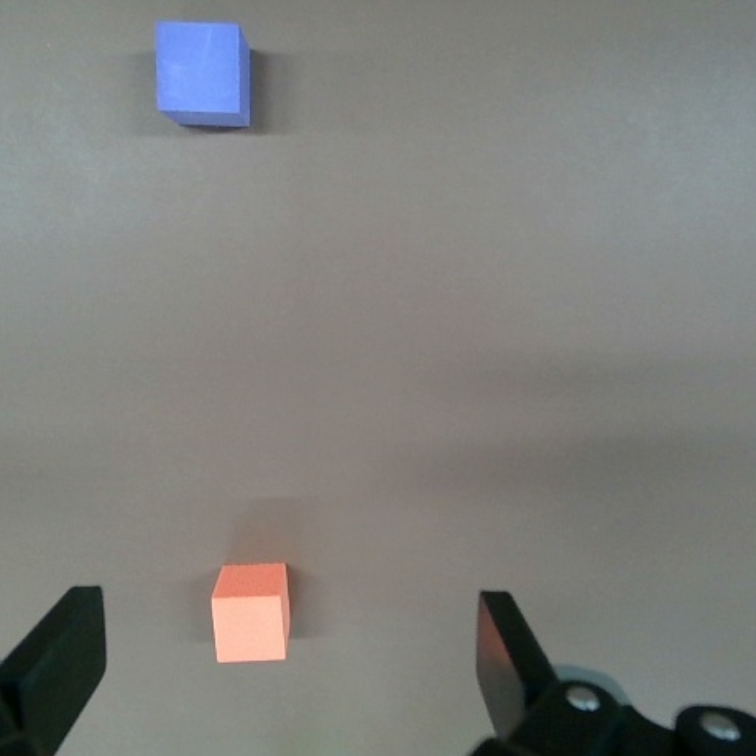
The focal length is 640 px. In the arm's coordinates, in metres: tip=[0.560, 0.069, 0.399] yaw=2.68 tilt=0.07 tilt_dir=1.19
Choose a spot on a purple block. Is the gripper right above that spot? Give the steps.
Purple block: pixel (202, 73)
Spot straight below the gripper: (319, 357)
Error right in the picture ≈ -0.079 m
Error up in the picture ≈ 0.218 m
Picture right, in the arm's axes = (cos(yaw), sin(yaw)) = (cos(2.68), sin(2.68)) = (-0.895, 0.445)
Picture up, in the arm's axes = (-sin(yaw), cos(yaw)) = (-0.445, -0.895)
Move = error right · picture right + error up · picture up = -0.079 · (-0.895, 0.445) + 0.218 · (-0.445, -0.895) = (-0.026, -0.230) m
Goal = tip + move = (0.560, 0.069) + (-0.026, -0.230) = (0.534, -0.161) m
Distance to move = √((-0.026)² + (-0.230)²) = 0.231 m
Lined up (within 0.02 m)? 0.231 ≥ 0.02, so no
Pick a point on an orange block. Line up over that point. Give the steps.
Orange block: pixel (248, 612)
Spot straight below the gripper: (319, 357)
Error right in the picture ≈ -0.063 m
Error up in the picture ≈ -0.212 m
Picture right, in the arm's axes = (cos(yaw), sin(yaw)) = (cos(2.68), sin(2.68)) = (-0.895, 0.445)
Picture up, in the arm's axes = (-sin(yaw), cos(yaw)) = (-0.445, -0.895)
Move = error right · picture right + error up · picture up = -0.063 · (-0.895, 0.445) + (-0.212) · (-0.445, -0.895) = (0.151, 0.162) m
Goal = tip + move = (0.560, 0.069) + (0.151, 0.162) = (0.711, 0.231) m
Distance to move = √(0.151² + 0.162²) = 0.221 m
Lined up before moving (within 0.02 m)? 0.221 ≥ 0.02, so no
